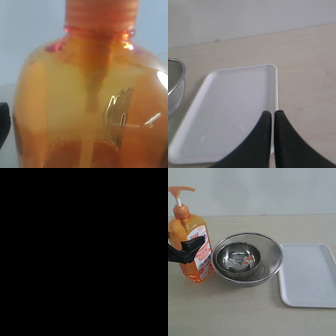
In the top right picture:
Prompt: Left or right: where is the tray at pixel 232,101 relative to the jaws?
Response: left

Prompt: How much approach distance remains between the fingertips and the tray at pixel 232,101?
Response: 25.7cm

